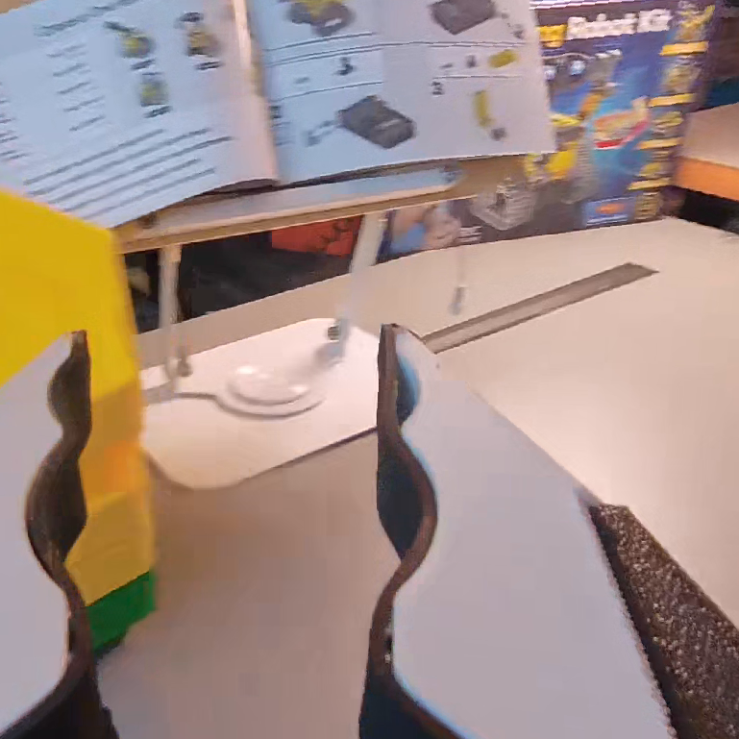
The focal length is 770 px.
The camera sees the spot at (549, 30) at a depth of 30 inches.
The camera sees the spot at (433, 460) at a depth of 4 inches.
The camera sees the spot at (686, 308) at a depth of 28 inches.
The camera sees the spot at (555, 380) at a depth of 24 inches.
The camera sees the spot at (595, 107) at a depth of 32 inches.
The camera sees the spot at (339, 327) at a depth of 24 inches.
